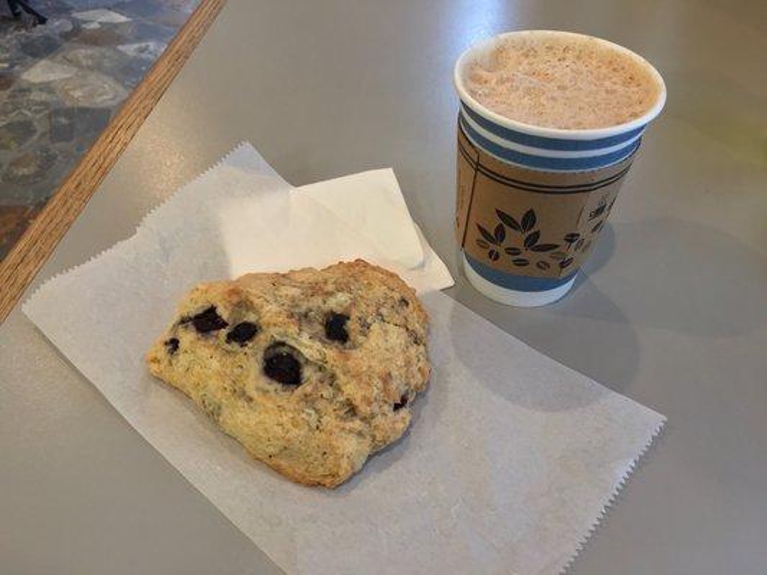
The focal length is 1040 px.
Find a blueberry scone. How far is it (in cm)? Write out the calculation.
Location: (302, 364)
Endpoints: (150, 352), (426, 373)
Span in the image = √((426 − 150)² + (373 − 352)²) = 277 px
Actual span ≈ 11.7 cm
Depth = focal length × actual span ÷ span in the image = 1040 × 11.7 ÷ 277 = 43.9 cm
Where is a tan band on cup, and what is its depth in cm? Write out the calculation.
Location: (530, 212)
Endpoints: (456, 206), (606, 219)
Span in the image = √((606 − 456)² + (219 − 206)²) = 151 px
Actual span ≈ 6.5 cm
Depth = focal length × actual span ÷ span in the image = 1040 × 6.5 ÷ 151 = 44.8 cm
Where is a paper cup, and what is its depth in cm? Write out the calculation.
Location: (536, 191)
Endpoints: (504, 301), (579, 36)
Span in the image = √((579 − 504)² + (301 − 36)²) = 275 px
Actual span ≈ 11.7 cm
Depth = focal length × actual span ÷ span in the image = 1040 × 11.7 ÷ 275 = 44.2 cm
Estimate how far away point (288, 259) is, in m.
0.511
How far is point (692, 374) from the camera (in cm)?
46.5
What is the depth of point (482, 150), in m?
0.432
